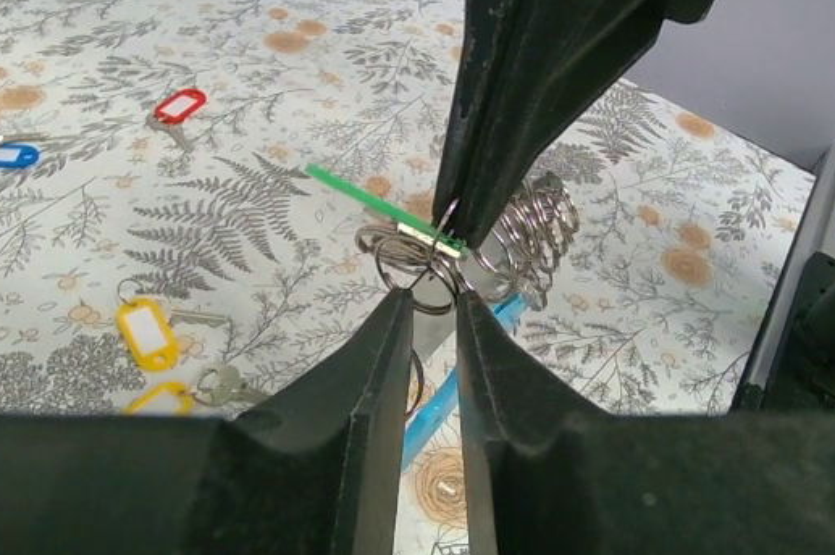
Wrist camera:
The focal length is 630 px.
Which way should a wrist camera swing, left or right, to re-center its view from the silver key at (154,121) to the blue tag at (10,157)?
Answer:
Left
If a sheet slid horizontally across the camera's lens and covered the blue tag at (10,157) before the silver key at (154,121), which side did it come in from, right or left?
Answer:
Left
